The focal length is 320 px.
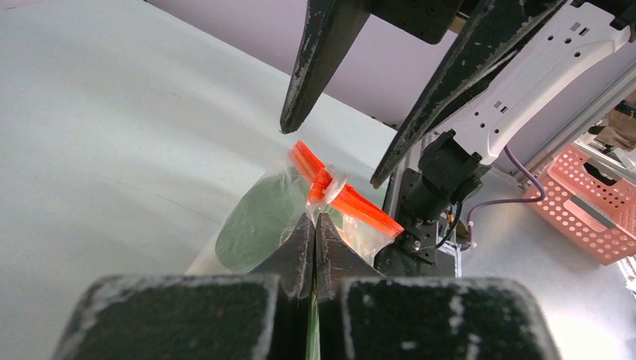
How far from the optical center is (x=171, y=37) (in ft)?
2.15

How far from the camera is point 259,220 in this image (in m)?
0.22

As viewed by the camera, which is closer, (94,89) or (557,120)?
(94,89)

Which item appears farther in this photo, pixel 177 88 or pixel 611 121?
pixel 611 121

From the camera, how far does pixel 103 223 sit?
34.4 cm

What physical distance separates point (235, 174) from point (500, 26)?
405 mm

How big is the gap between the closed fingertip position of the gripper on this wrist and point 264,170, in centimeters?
35.1

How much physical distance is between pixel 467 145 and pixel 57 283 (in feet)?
1.56

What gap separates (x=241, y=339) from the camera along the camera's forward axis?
0.03m

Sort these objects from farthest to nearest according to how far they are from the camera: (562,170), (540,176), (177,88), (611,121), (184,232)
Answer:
(611,121) > (562,170) > (540,176) > (177,88) > (184,232)

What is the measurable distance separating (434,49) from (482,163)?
1.171ft

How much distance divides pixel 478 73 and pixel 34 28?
27.60 inches

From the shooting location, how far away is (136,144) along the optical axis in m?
0.43

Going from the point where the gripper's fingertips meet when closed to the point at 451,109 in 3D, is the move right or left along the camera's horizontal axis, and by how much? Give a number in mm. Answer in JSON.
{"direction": "right", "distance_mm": 64}

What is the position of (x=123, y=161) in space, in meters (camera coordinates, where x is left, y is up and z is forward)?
(0.251, 0.024, 0.409)

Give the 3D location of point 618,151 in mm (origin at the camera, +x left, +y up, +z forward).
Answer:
(-1010, 97, 1083)

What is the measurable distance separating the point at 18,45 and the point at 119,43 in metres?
0.14

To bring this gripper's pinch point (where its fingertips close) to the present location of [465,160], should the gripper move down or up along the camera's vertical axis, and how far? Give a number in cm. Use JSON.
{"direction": "up", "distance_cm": 4.5}

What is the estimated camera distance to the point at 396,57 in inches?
27.66

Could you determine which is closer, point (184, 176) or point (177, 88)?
point (184, 176)

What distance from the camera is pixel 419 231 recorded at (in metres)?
0.50

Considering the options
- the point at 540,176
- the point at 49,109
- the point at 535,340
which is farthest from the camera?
the point at 540,176

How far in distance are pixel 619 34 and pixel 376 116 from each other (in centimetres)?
50.3

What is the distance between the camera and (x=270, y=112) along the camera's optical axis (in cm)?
59.6

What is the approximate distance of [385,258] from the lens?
1.481 feet

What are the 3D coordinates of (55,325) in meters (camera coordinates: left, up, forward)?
(0.225, -0.123, 0.271)

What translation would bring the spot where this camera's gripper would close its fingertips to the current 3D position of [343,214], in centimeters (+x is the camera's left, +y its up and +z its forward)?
(-1.4, 0.1, 2.5)
